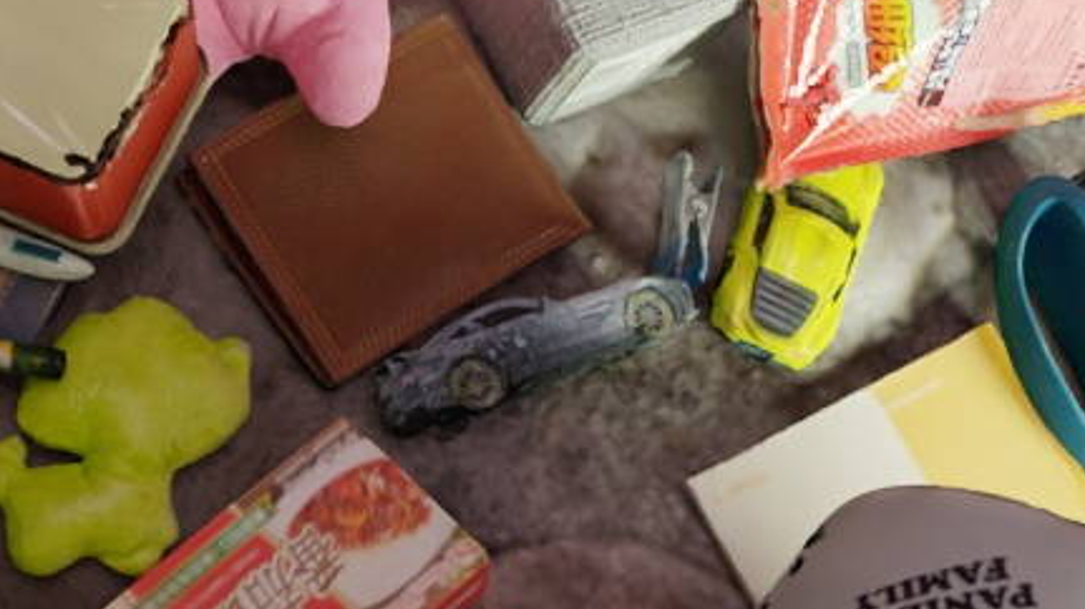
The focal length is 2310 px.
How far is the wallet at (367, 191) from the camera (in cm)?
84.2
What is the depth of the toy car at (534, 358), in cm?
81.9
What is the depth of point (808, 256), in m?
0.855
